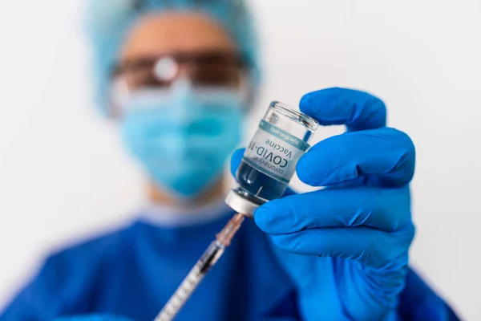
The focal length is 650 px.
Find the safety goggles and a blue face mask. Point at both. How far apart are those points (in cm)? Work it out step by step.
Safety goggles: pixel (176, 72), depth ≈ 70.1 cm
Blue face mask: pixel (182, 135), depth ≈ 68.6 cm
Gap across the image ≈ 6.9 cm
Depth gap = 70.1 - 68.6 = 1.5 cm
Total distance = √(gap across the image² + depth gap²) = √(6.9² + 1.5²) = 7.1 cm
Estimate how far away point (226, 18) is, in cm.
74.3
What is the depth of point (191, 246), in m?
0.731
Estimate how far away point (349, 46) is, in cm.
70.0
